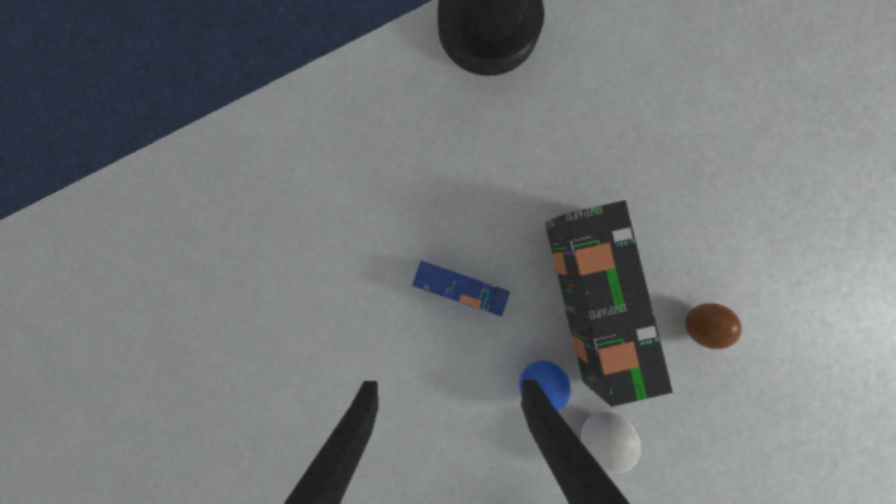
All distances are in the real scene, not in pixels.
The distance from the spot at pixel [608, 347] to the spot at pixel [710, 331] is 9.2 cm.
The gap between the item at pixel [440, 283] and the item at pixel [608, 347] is 4.5 cm.
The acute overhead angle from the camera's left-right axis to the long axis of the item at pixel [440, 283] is 19°.
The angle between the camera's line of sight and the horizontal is 88°.
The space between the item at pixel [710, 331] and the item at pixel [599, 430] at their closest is 8.5 cm.
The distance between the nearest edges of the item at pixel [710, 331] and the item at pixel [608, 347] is 4.5 cm.
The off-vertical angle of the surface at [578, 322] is 0°.
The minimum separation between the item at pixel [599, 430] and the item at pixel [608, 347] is 2.0 cm.
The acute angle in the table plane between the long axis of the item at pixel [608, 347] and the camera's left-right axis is 77°.
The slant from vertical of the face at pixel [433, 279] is 90°.
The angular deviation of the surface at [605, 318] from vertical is 90°.
